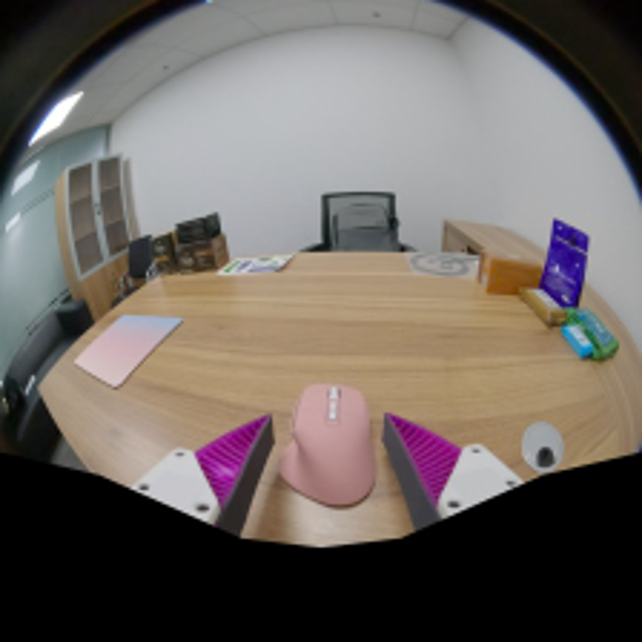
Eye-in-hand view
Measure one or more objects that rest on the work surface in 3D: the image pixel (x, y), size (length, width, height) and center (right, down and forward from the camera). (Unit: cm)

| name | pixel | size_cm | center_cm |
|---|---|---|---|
| pink computer mouse | [331, 457] | [10.5, 7.7, 4.2] | [0.9, 10.0, 19.3] |

